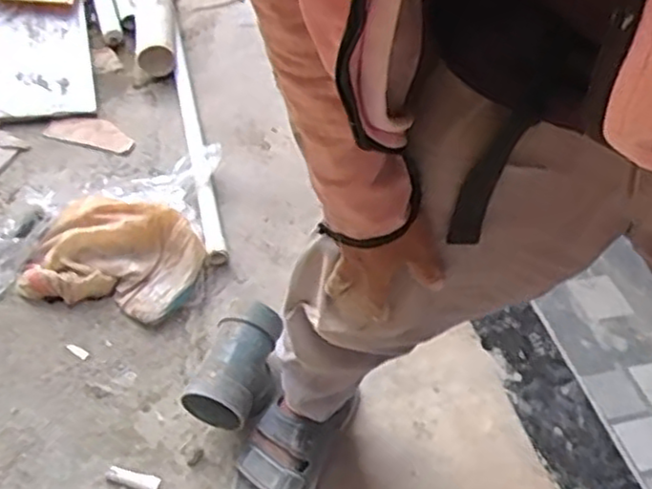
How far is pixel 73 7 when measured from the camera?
1880 millimetres

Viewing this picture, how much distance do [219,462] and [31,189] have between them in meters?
0.673

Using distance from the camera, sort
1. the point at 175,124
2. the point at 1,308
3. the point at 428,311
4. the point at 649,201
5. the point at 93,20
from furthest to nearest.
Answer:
1. the point at 93,20
2. the point at 175,124
3. the point at 1,308
4. the point at 428,311
5. the point at 649,201

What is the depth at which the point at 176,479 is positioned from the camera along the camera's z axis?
3.354 ft

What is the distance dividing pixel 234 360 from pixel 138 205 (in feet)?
1.338

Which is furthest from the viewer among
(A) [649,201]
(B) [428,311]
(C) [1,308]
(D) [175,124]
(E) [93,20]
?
(E) [93,20]

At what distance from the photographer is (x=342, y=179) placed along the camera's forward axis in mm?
484

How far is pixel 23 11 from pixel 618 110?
184.2cm

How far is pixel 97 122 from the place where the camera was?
1549 millimetres

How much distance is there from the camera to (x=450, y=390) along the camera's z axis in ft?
3.617

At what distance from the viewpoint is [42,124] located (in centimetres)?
151.8

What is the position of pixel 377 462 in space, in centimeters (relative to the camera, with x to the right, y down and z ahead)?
(7.2, 30.8, 104.6)

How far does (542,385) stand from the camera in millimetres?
1117

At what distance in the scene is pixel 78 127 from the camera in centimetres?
152.6

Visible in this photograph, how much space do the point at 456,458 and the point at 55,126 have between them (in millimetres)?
1061

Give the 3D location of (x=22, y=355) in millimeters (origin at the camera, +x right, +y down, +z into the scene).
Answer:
(-474, 173, 1114)

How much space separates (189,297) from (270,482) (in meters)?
0.383

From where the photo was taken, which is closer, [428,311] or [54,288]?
[428,311]

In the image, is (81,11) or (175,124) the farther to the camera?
(81,11)

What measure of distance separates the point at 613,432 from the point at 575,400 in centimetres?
6.5

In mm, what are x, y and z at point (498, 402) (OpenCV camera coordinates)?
(253, 231, 1091)

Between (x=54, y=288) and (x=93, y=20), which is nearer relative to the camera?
(x=54, y=288)

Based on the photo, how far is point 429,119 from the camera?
493mm
